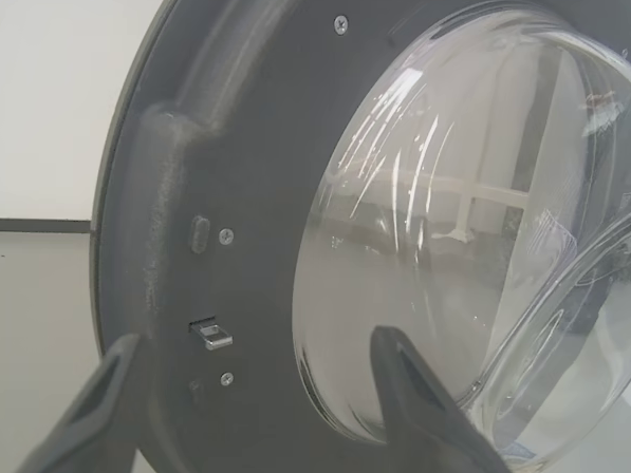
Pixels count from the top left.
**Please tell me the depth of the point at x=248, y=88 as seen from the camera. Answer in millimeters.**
The camera is 218 millimeters from the point at x=248, y=88.

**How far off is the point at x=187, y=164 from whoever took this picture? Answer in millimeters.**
Approximately 211 millimeters.

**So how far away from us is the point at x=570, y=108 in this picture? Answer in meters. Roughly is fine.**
0.31 meters or so.

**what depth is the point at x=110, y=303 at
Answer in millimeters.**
216 millimeters or so.

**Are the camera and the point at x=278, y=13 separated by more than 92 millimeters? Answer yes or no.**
yes

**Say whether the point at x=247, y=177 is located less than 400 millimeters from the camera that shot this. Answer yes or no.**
yes

